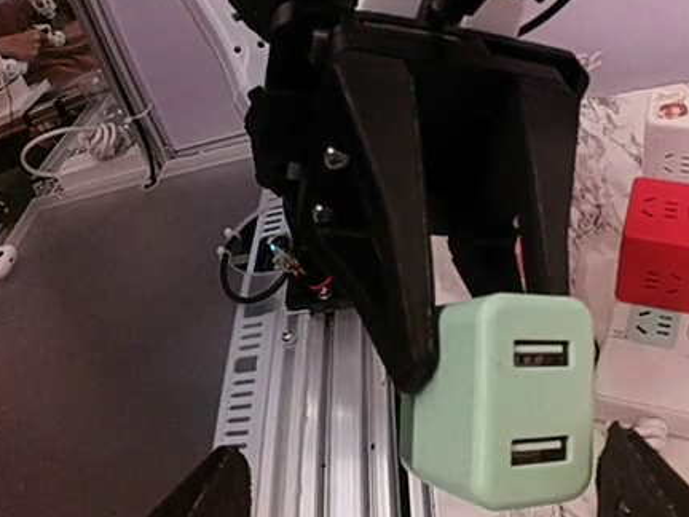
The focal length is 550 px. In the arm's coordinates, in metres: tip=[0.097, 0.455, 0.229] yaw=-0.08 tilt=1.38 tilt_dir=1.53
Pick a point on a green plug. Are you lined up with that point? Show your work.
Green plug: at (503, 399)
Going straight down, the gripper lands at: (421, 486)
Gap right in the picture ~ 0.017 m
Gap up in the picture ~ 0.007 m
Picture right, in the arm's axes = (cos(yaw), sin(yaw)) = (cos(-0.08), sin(-0.08)) = (0.997, -0.080)
Picture up, in the arm's axes = (-sin(yaw), cos(yaw)) = (0.080, 0.997)
Move = gap right * picture right + gap up * picture up = 0.017 * (0.997, -0.080) + 0.007 * (0.080, 0.997) = (0.018, 0.006) m
New position = tip + move = (0.097, 0.455) + (0.018, 0.006) = (0.115, 0.461) m
Distance to move = sqrt(0.018**2 + 0.006**2) = 0.019 m
Lined up (within 0.02 m)? 0.019 < 0.02, so yes
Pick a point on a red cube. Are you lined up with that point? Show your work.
Red cube: at (667, 246)
Going straight down, the gripper lands at: (421, 486)
Gap right in the picture ~ 0.125 m
Gap up in the picture ~ 0.174 m
Picture right, in the arm's axes = (cos(yaw), sin(yaw)) = (cos(-0.08), sin(-0.08)) = (0.997, -0.080)
Picture up, in the arm's axes = (-sin(yaw), cos(yaw)) = (0.080, 0.997)
Move = gap right * picture right + gap up * picture up = 0.125 * (0.997, -0.080) + 0.174 * (0.080, 0.997) = (0.139, 0.163) m
New position = tip + move = (0.097, 0.455) + (0.139, 0.163) = (0.236, 0.618) m
Distance to move = sqrt(0.139**2 + 0.163**2) = 0.214 m
Lined up (within 0.02 m)? 0.214 >= 0.02, so no
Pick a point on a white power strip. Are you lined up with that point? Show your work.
White power strip: at (662, 367)
Going straight down, the gripper lands at: (421, 486)
Gap right in the picture ~ 0.115 m
Gap up in the picture ~ 0.129 m
Picture right, in the arm's axes = (cos(yaw), sin(yaw)) = (cos(-0.08), sin(-0.08)) = (0.997, -0.080)
Picture up, in the arm's axes = (-sin(yaw), cos(yaw)) = (0.080, 0.997)
Move = gap right * picture right + gap up * picture up = 0.115 * (0.997, -0.080) + 0.129 * (0.080, 0.997) = (0.125, 0.119) m
New position = tip + move = (0.097, 0.455) + (0.125, 0.119) = (0.222, 0.574) m
Distance to move = sqrt(0.125**2 + 0.119**2) = 0.173 m
Lined up (within 0.02 m)? 0.173 >= 0.02, so no
